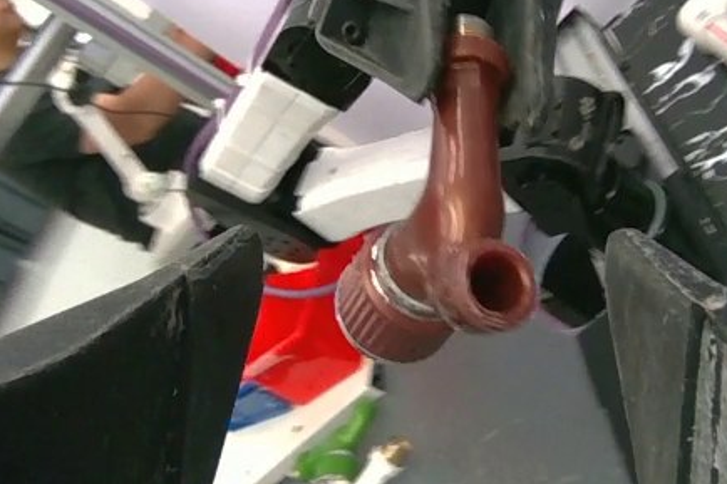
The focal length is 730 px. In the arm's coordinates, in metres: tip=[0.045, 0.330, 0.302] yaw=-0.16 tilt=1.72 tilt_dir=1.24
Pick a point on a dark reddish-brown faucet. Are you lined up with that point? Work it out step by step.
Dark reddish-brown faucet: at (434, 280)
Going straight down, the gripper lands at: (506, 292)
Gap right in the image ≈ -0.019 m
Gap up in the image ≈ 0.014 m
Image right, in the arm's axes = (cos(yaw), sin(yaw)) = (cos(-0.16), sin(-0.16)) = (0.987, -0.159)
Image up, in the arm's axes = (-sin(yaw), cos(yaw)) = (0.159, 0.987)
Move = gap right * image right + gap up * image up = -0.019 * (0.987, -0.159) + 0.014 * (0.159, 0.987) = (-0.017, 0.017) m
New position = tip + move = (0.045, 0.330) + (-0.017, 0.017) = (0.028, 0.347) m
Length of the move = sqrt((-0.017)^2 + 0.017^2) = 0.024 m
Lined up (within 0.02 m)? 0.024 >= 0.02, so no
